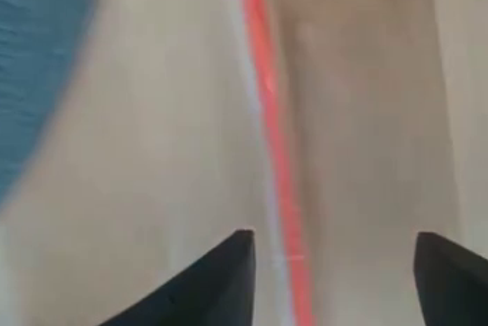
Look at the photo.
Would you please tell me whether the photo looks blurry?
Yes, much of the photo looks blurry.
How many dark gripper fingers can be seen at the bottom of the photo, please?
Two gripper fingers.
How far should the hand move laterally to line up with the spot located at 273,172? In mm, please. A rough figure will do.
16 millimeters to the left, roughly.
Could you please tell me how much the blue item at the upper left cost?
I'm sorry, but I can't tell its price from the photo.
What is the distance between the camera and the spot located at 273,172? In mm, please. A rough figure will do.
Depth: 170 millimeters.
